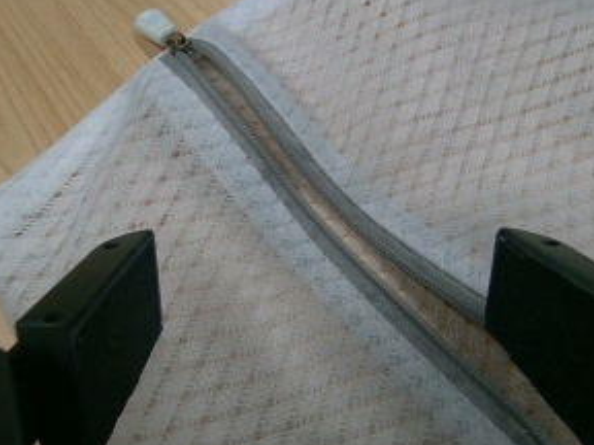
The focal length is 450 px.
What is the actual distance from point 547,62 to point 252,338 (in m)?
0.124

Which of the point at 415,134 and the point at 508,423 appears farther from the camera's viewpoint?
the point at 415,134

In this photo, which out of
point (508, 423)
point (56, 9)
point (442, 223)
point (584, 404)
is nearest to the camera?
point (584, 404)

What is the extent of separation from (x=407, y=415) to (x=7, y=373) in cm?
8.4

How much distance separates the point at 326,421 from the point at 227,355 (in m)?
0.028

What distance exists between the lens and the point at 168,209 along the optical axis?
0.407ft

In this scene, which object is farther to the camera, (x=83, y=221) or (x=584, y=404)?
(x=83, y=221)

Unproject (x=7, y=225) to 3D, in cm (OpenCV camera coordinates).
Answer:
(-8.1, 0.1, 12.2)

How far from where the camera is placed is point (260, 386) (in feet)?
0.355

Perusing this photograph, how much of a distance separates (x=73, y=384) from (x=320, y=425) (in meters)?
0.063

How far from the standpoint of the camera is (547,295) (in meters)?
0.076

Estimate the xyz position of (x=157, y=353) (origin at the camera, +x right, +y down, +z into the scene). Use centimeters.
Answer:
(-3.5, 3.3, 11.1)

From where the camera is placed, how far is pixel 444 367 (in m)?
0.110

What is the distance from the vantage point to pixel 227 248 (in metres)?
0.121

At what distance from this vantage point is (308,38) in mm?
148

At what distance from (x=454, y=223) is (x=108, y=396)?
0.313ft

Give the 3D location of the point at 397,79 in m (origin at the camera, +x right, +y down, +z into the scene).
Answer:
(0.031, -0.045, 0.141)

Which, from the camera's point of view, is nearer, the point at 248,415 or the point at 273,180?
the point at 248,415

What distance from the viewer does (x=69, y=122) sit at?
138mm

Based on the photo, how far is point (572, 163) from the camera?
0.132 m

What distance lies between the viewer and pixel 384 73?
142 mm

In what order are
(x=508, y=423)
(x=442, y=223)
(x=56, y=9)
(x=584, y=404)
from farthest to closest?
(x=56, y=9)
(x=442, y=223)
(x=508, y=423)
(x=584, y=404)
